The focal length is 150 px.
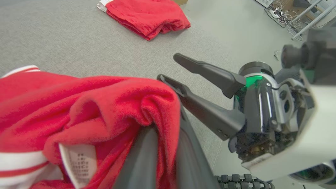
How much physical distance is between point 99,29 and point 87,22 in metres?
0.03

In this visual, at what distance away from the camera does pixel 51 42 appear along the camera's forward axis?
0.22 meters

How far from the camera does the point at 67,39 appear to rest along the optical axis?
0.24 meters

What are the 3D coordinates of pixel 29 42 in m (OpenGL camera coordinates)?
(-0.207, 0.078, -0.208)

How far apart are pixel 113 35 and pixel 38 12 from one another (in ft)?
0.45

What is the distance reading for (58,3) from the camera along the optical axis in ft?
0.92

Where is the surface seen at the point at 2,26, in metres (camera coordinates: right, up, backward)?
(-0.255, 0.105, -0.206)

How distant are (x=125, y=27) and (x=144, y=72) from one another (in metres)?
0.12

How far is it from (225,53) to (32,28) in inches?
17.49

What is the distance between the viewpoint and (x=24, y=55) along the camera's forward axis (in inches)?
7.61

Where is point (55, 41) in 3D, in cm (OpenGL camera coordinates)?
(-17.9, 8.4, -22.5)

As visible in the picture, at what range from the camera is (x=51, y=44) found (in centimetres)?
22.0

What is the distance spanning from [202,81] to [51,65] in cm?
26.3

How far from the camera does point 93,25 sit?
0.919ft

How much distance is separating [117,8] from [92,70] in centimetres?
18.5

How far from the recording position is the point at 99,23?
0.29 m

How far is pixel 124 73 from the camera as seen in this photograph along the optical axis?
244mm

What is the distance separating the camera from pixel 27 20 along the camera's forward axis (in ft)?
0.75
